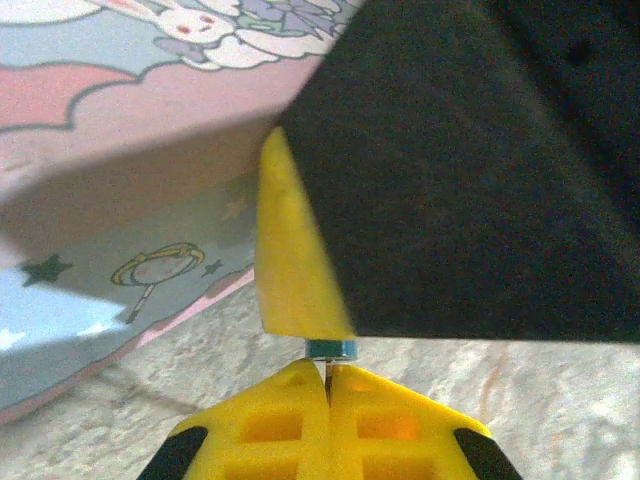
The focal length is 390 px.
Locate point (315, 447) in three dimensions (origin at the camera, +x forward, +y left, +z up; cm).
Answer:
(6.0, 0.0, -3.2)

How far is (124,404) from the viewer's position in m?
0.10

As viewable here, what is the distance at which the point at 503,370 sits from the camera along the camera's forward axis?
0.496 feet

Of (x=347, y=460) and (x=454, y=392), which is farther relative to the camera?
(x=454, y=392)

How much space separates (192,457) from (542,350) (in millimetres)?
157

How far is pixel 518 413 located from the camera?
0.468ft

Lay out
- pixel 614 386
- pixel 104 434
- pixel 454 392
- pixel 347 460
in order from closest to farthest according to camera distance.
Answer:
pixel 347 460, pixel 104 434, pixel 454 392, pixel 614 386

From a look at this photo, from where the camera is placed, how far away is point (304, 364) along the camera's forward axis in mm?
88

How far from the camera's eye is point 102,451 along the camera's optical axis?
0.09 m

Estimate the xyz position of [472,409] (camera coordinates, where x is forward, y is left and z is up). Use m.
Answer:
(0.136, -0.054, -0.059)

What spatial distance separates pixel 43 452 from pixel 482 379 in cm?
13.6

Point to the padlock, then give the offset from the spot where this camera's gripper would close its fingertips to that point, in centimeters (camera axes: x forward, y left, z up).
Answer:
(330, 348), offset (-1.4, -0.1, 1.3)

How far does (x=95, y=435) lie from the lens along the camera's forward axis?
9.3 cm

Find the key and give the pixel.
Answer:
(327,380)

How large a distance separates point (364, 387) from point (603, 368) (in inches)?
6.07

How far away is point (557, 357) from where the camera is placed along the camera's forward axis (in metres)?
0.17

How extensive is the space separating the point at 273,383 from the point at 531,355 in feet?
0.42

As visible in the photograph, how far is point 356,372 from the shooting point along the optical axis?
8.4 centimetres
